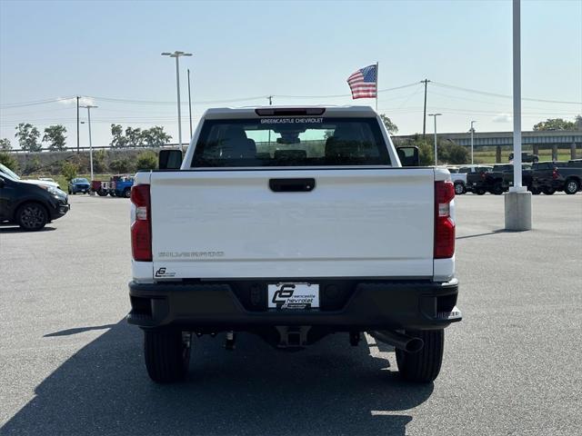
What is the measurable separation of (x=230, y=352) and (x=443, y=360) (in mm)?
1872

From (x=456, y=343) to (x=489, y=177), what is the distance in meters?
35.8

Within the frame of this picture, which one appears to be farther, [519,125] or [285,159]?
[519,125]

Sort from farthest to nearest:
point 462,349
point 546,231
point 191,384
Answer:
point 546,231
point 462,349
point 191,384

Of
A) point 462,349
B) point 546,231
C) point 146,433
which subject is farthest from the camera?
point 546,231

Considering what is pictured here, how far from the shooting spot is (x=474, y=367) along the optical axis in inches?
224

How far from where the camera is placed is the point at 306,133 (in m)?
6.21

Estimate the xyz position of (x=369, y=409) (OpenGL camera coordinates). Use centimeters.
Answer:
(53, -129, -471)

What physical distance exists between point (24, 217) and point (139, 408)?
1582cm

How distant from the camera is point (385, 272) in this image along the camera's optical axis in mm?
4395

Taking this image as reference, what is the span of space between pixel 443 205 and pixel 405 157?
10.2 ft

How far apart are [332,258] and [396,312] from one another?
1.73ft

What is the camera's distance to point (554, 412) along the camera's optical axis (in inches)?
179

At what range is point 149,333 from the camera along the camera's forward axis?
4.98 metres

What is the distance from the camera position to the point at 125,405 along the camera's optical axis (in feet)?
15.8

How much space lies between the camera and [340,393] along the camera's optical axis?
5066mm

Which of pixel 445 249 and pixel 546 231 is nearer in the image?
pixel 445 249

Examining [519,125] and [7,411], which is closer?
[7,411]

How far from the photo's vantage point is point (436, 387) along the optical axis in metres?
5.19

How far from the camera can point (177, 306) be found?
4383 millimetres

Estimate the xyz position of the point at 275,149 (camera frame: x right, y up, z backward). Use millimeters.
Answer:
(-142, 613, -6234)

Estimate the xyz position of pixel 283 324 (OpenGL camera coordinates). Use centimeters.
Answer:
(-5, -68, -445)

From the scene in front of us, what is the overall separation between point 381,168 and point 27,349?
3.98 meters
